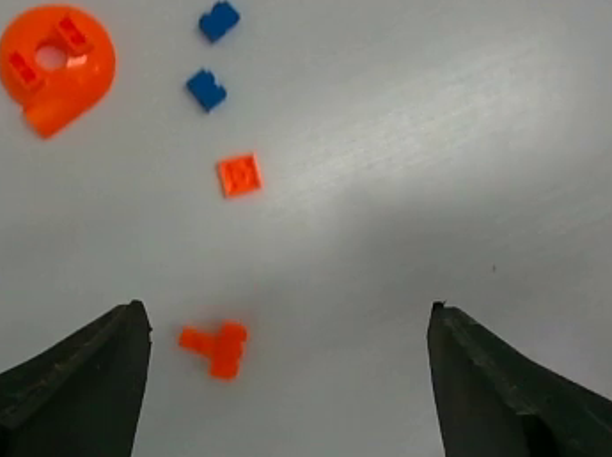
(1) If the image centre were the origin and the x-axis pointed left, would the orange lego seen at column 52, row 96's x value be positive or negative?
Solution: Positive.
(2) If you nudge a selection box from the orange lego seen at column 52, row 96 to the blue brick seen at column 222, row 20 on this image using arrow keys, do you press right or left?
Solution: Right.
